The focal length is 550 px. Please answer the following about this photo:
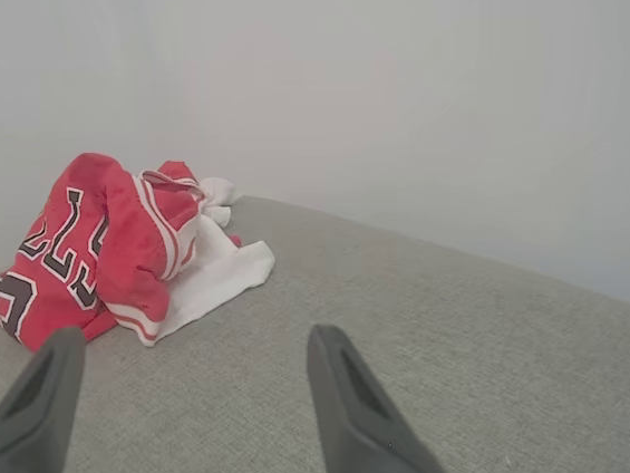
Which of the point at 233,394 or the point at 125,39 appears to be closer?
the point at 233,394

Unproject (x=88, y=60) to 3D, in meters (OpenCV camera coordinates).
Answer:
(-0.389, -0.310, 0.901)

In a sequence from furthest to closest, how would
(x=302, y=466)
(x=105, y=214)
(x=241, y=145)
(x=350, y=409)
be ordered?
(x=241, y=145)
(x=105, y=214)
(x=302, y=466)
(x=350, y=409)

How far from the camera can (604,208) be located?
0.525m

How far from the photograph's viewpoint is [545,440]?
27.8 cm

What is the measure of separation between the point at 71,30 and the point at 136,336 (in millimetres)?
725

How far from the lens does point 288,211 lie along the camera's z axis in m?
0.529

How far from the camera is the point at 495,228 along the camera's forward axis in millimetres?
589

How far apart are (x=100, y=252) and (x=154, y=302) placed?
54 mm

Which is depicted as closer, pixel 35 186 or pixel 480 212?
pixel 480 212

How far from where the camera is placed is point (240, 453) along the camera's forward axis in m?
0.262

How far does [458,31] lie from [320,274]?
273mm

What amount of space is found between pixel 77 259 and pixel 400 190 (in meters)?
0.385

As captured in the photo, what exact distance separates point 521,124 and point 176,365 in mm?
382

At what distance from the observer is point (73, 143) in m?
0.927

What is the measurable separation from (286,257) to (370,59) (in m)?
0.264

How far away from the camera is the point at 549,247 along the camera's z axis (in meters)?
0.564

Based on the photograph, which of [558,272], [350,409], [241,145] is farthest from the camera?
[241,145]

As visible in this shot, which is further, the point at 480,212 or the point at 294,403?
the point at 480,212

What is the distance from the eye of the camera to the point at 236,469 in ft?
0.833

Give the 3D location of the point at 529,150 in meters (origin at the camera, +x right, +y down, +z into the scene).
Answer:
(0.185, -0.077, 0.544)

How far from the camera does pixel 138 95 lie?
88.3 cm

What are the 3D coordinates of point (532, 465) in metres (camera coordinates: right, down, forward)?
(0.092, 0.100, 0.263)
